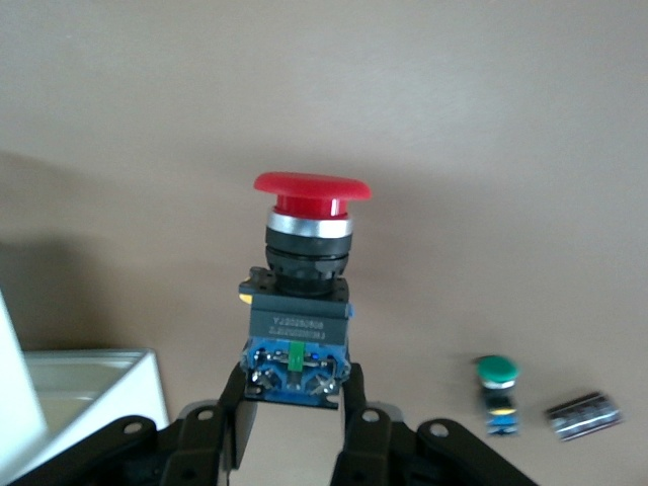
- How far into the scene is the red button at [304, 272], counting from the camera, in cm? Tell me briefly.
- 13.0 cm from the camera.
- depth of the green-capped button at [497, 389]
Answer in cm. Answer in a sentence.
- It's roughly 39.7 cm from the lens.
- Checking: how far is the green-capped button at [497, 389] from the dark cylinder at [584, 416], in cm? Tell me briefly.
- About 9.8 cm apart.
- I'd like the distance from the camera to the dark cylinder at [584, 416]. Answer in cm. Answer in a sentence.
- That's 40.2 cm.
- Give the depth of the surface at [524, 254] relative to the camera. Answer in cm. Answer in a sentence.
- I'd say 38.7 cm.
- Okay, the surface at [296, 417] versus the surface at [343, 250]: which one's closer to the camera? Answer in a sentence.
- The surface at [343, 250] is closer to the camera.
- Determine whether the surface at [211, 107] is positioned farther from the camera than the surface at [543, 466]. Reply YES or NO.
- NO
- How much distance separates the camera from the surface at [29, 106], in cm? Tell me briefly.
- 41.5 cm from the camera.
